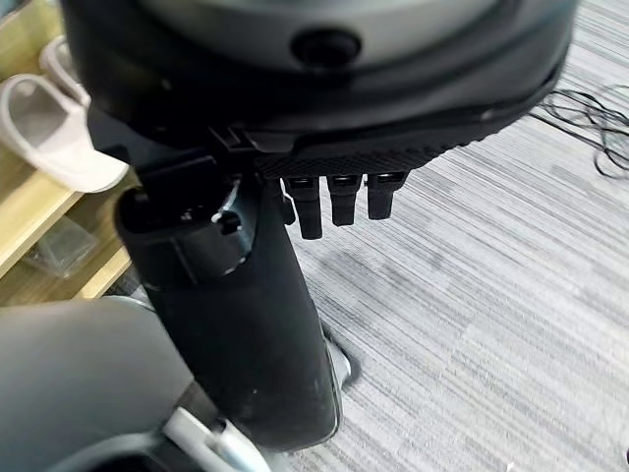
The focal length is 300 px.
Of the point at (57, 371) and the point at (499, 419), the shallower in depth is the point at (57, 371).
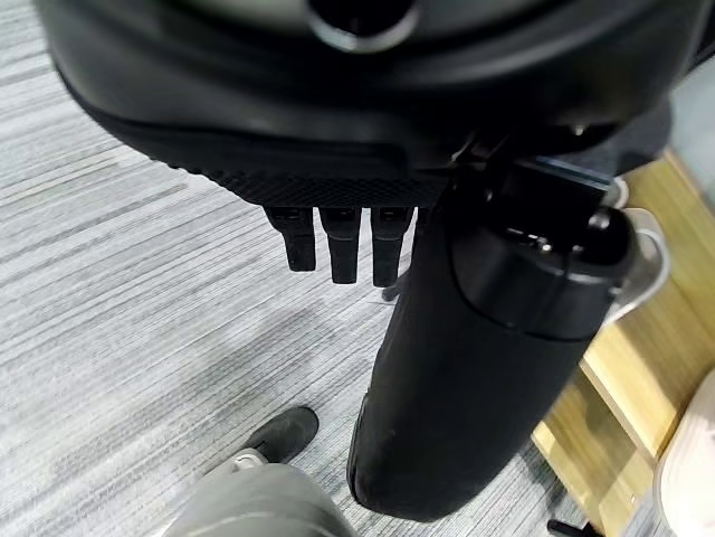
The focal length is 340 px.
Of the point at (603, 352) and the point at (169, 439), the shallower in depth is the point at (603, 352).
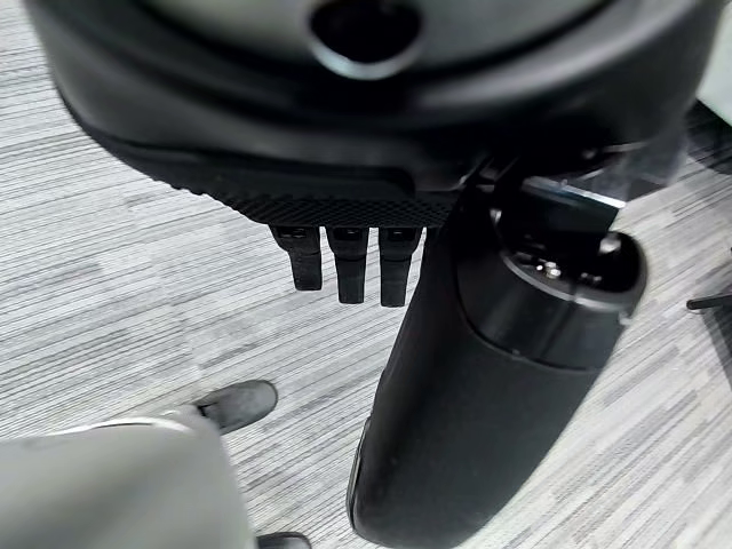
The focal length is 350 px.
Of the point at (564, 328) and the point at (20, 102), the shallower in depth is the point at (564, 328).
